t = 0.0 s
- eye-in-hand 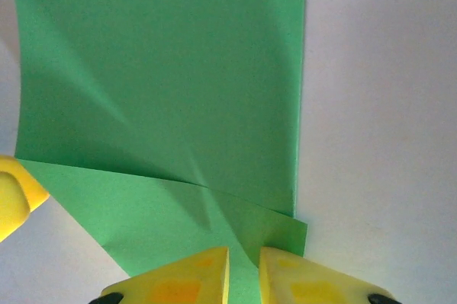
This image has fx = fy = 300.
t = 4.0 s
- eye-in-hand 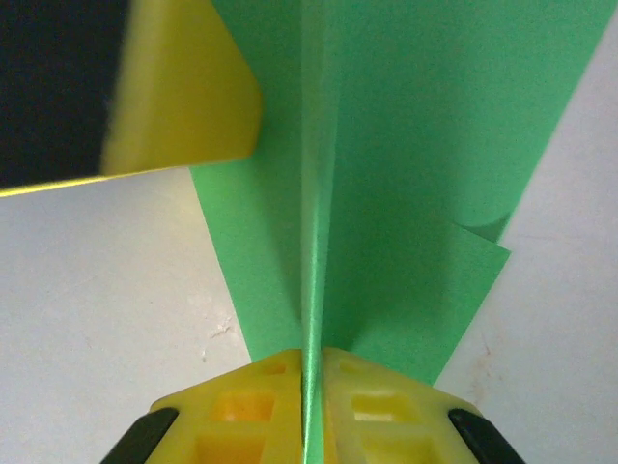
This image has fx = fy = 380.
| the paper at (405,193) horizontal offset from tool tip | right 23 millimeters |
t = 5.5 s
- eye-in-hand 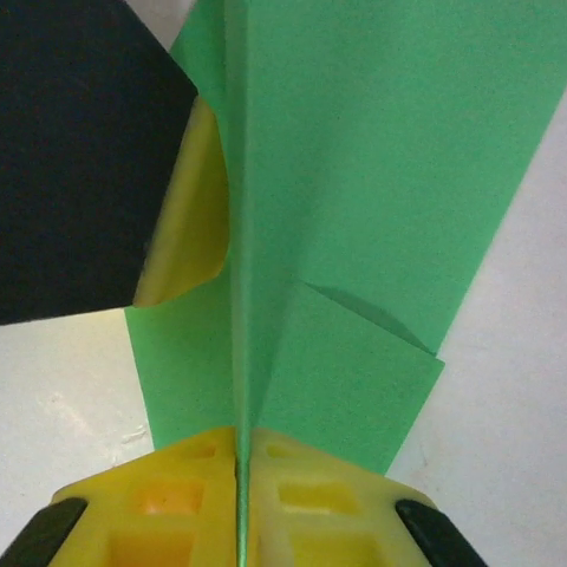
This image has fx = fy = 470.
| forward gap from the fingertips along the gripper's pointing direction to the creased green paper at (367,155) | 39 millimeters |
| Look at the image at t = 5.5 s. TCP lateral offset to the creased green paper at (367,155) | right 29 millimeters |
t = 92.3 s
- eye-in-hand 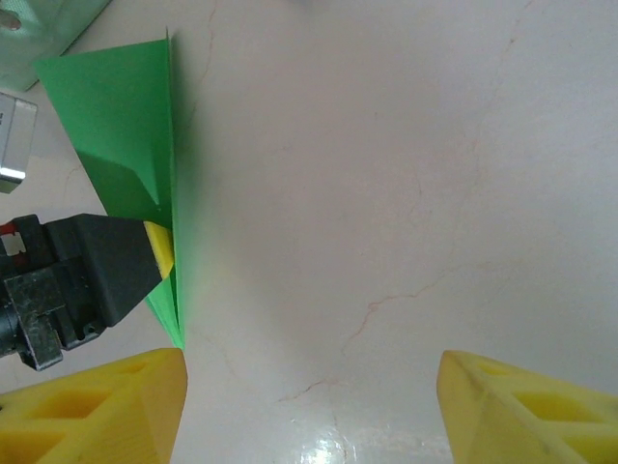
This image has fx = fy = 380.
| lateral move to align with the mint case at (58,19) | left 198 millimeters |
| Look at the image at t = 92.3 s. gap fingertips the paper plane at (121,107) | 233 millimeters |
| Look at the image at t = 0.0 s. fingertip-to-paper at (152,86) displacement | left 29 millimeters, up 50 millimeters, forward 21 millimeters |
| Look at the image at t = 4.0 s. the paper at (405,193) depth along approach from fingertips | 18 millimeters |
